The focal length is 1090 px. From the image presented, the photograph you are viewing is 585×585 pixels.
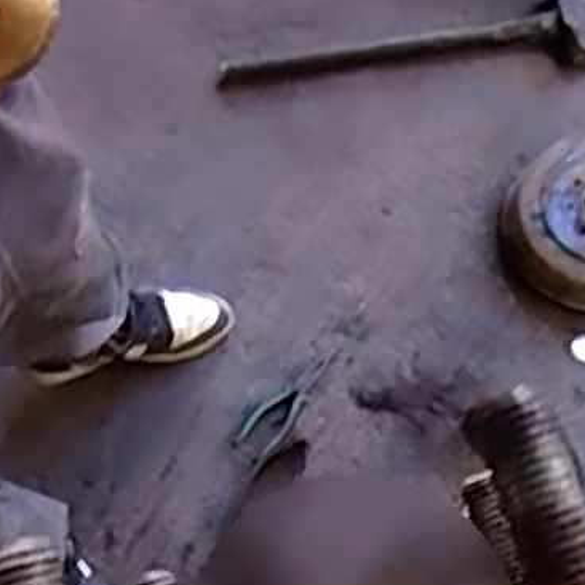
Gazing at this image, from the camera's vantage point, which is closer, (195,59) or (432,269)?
(432,269)

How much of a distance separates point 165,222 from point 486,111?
51.4cm

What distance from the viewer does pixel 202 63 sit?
1694 millimetres

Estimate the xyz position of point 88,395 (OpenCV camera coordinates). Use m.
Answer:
(-0.264, 0.134, 1.419)

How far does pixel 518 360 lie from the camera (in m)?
1.468

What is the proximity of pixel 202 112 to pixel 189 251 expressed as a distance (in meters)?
0.248

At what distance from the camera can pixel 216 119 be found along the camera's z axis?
5.414 feet

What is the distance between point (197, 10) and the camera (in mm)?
1742

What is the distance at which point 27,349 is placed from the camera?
2.888ft

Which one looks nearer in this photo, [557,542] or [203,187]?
[557,542]

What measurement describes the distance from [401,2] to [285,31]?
0.190 metres

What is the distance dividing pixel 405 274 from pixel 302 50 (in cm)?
41.7

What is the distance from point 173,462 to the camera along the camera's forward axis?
141.2 cm

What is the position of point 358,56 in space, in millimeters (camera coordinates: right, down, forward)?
(102, -359, 1691)

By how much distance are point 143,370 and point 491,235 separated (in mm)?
522

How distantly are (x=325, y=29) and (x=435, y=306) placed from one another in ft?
1.664

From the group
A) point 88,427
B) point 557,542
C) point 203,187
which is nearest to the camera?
point 557,542

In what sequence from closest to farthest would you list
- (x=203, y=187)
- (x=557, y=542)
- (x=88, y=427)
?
(x=557, y=542), (x=88, y=427), (x=203, y=187)

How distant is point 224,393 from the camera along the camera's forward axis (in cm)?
143.9

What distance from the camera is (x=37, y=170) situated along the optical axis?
717 mm

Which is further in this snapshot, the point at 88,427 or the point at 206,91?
the point at 206,91

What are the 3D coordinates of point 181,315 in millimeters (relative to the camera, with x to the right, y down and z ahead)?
(-142, 30, 1406)

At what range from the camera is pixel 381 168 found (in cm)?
160.8
